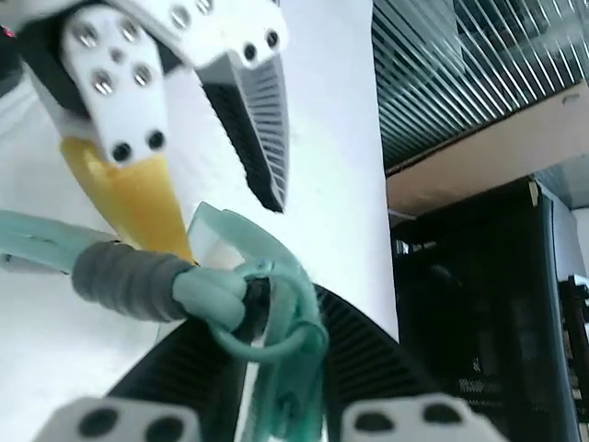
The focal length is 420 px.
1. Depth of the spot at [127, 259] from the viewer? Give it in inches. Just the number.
4.5
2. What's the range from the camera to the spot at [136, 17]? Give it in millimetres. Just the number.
113
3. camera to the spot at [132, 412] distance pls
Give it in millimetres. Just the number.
72
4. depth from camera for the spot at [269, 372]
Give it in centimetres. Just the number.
10.9
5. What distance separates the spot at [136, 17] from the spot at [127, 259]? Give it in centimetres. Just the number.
6.5
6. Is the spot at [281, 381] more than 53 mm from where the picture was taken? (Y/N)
Y
